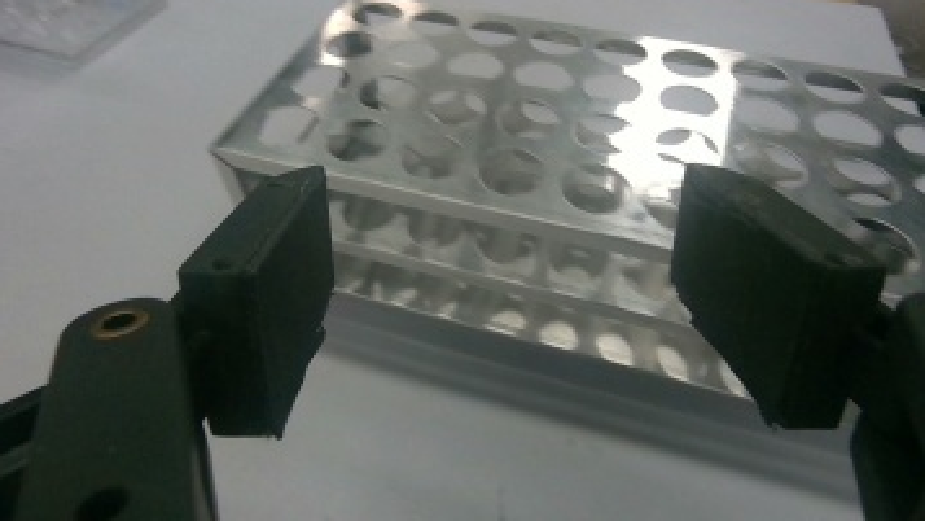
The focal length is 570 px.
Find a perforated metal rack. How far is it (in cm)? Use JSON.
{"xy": [503, 130], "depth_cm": 16.7}
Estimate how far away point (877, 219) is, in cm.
14.2
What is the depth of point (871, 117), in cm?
17.2
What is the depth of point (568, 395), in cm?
19.0
